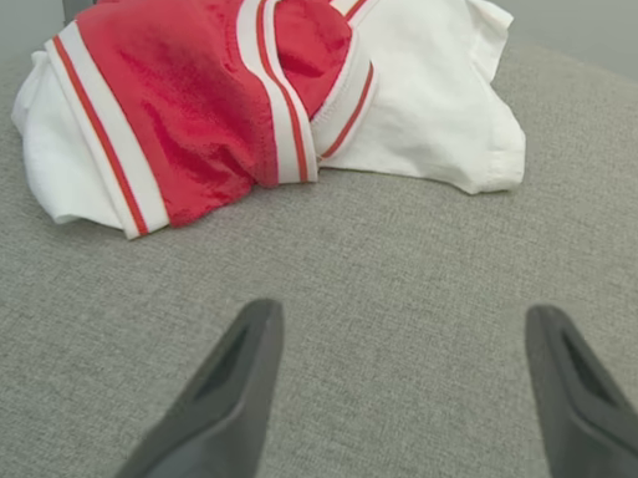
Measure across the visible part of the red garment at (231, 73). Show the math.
True size ≈ 12.2 cm
Endpoints: (80, 126), (351, 32)
Size in pixels = √((351 − 80)² + (126 − 32)²) = 287 px
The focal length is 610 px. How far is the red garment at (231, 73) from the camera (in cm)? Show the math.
Depth = focal length × true size ÷ size in pixels = 610 × 12.2 ÷ 287 = 25.9 cm
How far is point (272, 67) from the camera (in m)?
0.260
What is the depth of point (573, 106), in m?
0.397
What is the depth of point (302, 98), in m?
0.258
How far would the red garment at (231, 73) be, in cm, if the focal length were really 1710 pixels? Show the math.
Depth = focal length × true size ÷ size in pixels = 1710 × 12.2 ÷ 287 = 72.7 cm
